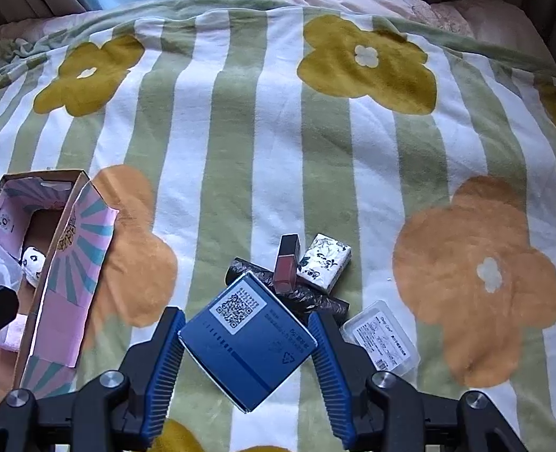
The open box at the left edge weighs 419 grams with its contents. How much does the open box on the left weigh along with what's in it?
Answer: 419 grams
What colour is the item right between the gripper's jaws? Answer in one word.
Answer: Blue
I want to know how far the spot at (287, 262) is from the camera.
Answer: Roughly 36.5 centimeters from the viewpoint.
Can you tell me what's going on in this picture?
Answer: A gripper with black jaws is reaching over a striped, flower-patterned cloth. Between its jaws is a small blue item, and a few other small things, including a black roll and a whitish translucent case, lie nearby. An open box with more items in it sits at the left edge.
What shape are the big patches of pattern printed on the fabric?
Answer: They are shaped like simple flowers with rounded petals.
